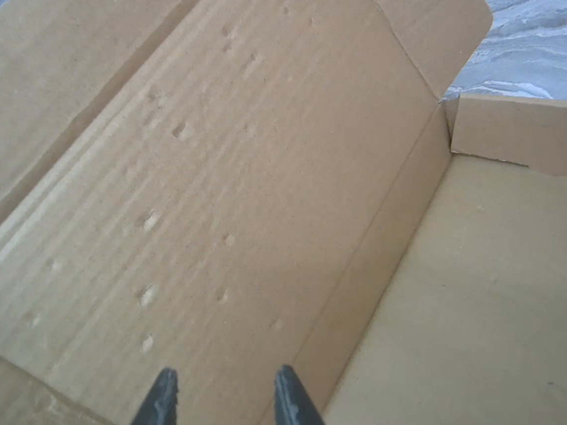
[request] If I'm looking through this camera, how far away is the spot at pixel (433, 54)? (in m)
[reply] 0.239 m
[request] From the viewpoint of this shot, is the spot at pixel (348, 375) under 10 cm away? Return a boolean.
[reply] false
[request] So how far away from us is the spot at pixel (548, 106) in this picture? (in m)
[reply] 0.234 m
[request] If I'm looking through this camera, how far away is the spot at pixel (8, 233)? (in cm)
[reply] 11.4 cm
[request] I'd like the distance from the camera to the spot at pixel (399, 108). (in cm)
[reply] 23.7 cm
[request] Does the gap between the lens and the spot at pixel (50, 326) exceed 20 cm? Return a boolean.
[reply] false
